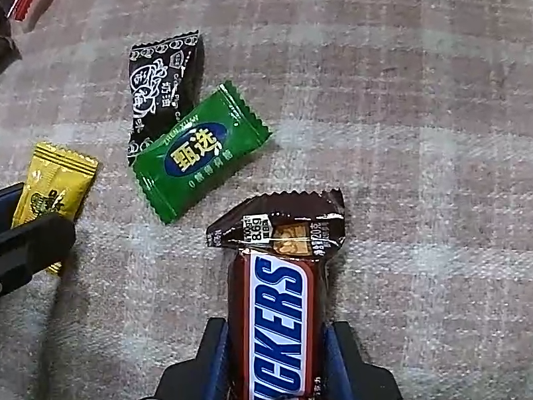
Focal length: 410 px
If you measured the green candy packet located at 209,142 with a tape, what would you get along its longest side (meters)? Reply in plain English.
The physical length of the green candy packet located at 209,142 comes to roughly 0.045 m.
